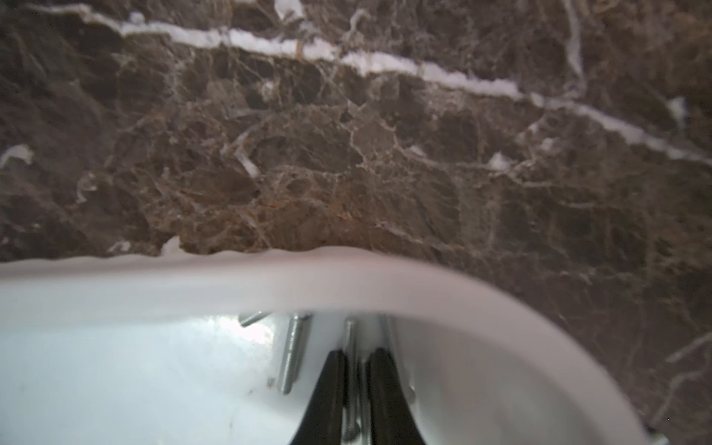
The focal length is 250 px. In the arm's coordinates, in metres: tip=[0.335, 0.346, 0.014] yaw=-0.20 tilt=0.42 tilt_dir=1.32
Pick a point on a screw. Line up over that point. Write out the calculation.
Screw: at (293, 346)
Going straight down, the gripper lands at: (354, 364)
Gap right in the picture ≈ -0.023 m
Gap up in the picture ≈ 0.008 m
Picture right, in the arm's axes = (cos(yaw), sin(yaw)) = (cos(-0.20), sin(-0.20)) = (0.980, -0.199)
Picture up, in the arm's axes = (-sin(yaw), cos(yaw)) = (0.199, 0.980)
Move = gap right × picture right + gap up × picture up = -0.023 × (0.980, -0.199) + 0.008 × (0.199, 0.980) = (-0.021, 0.012) m
New position = tip + move = (0.335, 0.346) + (-0.021, 0.012) = (0.314, 0.358) m
Length of the move = √((-0.021)² + 0.012²) = 0.024 m
Already lined up (within 0.02 m)? 0.024 ≥ 0.02, so no
